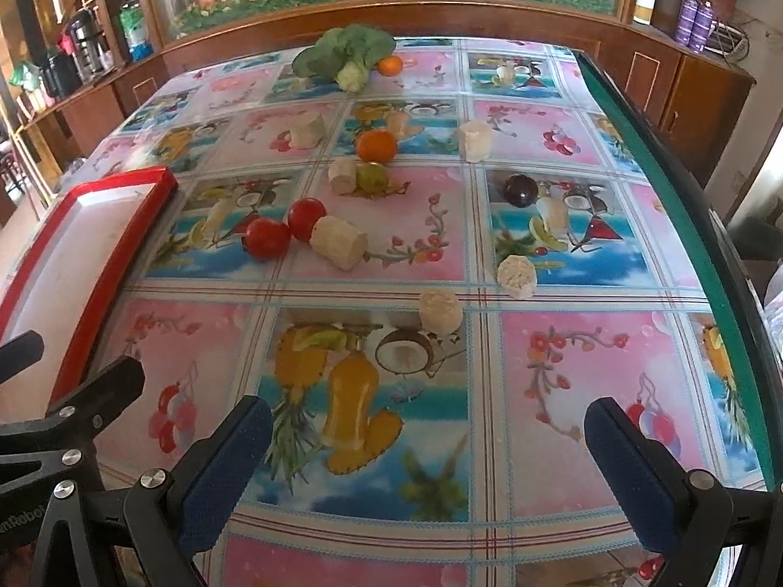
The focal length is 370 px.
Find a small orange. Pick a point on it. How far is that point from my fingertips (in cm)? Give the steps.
Where the fingertips would meet: pixel (429, 393), depth ≈ 12.9 cm
Small orange: pixel (376, 144), depth ≈ 30.1 cm
Forward = object depth − fingertip depth = 30.1 − 12.9 = 17.2 cm
Right of the fingertips ≈ -4.3 cm
Down from the fingertips ≈ -16.2 cm
Total distance = √(forward² + right² + down²) = √(17.2² + (-4.3)² + (-16.2)²) = 24.0 cm
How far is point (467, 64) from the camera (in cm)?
46.2
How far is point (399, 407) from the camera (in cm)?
19.5
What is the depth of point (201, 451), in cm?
7.2
